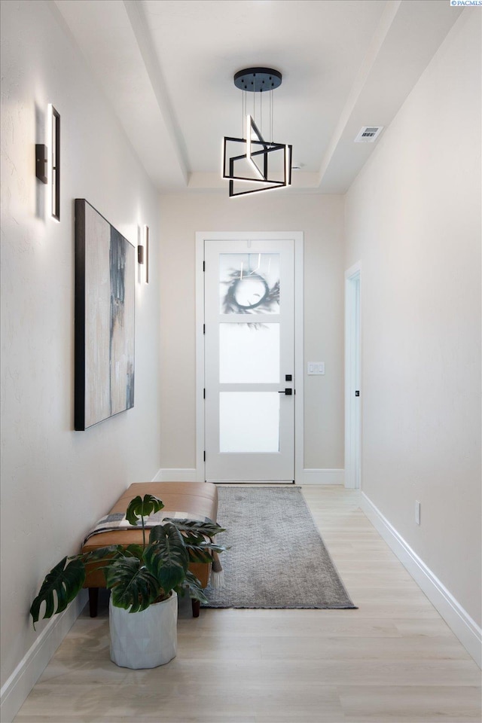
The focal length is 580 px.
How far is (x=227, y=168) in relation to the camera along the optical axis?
4.83 meters

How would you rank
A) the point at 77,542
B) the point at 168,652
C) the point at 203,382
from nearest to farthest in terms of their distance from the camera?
the point at 168,652 < the point at 77,542 < the point at 203,382

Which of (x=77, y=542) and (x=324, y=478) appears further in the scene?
(x=324, y=478)

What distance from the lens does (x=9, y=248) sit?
76.0 inches

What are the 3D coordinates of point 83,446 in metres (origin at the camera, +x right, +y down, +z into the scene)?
(-0.77, 0.42, 2.80)

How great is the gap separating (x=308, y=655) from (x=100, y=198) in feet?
8.12

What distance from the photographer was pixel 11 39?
1.96 metres

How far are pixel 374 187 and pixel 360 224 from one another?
542 mm

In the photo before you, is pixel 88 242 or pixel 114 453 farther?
pixel 114 453

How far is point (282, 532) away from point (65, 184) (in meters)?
2.65

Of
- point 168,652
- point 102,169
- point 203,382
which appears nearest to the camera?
point 168,652

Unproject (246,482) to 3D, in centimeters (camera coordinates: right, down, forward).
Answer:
(5, 114, 543)

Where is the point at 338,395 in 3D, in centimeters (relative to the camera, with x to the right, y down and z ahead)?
(92, 32, 541)

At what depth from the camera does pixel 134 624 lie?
7.24ft

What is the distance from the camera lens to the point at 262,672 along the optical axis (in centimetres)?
222

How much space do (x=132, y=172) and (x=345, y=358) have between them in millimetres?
2509

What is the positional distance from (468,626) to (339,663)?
0.56 meters

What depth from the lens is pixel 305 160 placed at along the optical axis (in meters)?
4.84

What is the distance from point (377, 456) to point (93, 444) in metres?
2.05

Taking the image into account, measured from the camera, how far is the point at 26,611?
6.78 feet

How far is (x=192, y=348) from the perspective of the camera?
17.7 ft

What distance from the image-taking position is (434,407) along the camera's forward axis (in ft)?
9.32

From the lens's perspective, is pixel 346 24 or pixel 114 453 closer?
pixel 346 24
